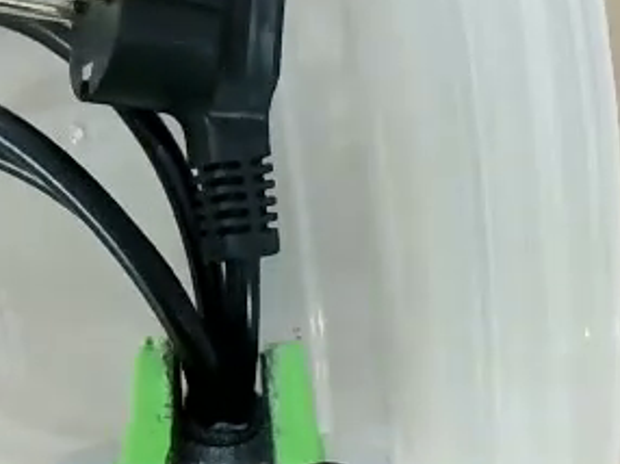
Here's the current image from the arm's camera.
Report the depth value at the point at x=33, y=367. Answer: 0.230 metres
Range to the point at x=551, y=343? Answer: 0.128 metres
What's the range from the camera to the point at x=194, y=176? Answer: 0.133 metres
Which is nearer in depth, the point at x=66, y=436 or the point at x=209, y=85? Answer: the point at x=209, y=85
What's the depth of the point at x=280, y=330 in this frame? Answer: 0.232 metres
Find the distance between the point at x=11, y=100 and the camera. Answer: 0.213 metres
How far do you reckon the point at x=280, y=330 is from the point at x=33, y=367? Answer: 0.077 metres
Let me check the distance from the point at x=551, y=343 to the point at x=66, y=436. Answer: 0.166 metres
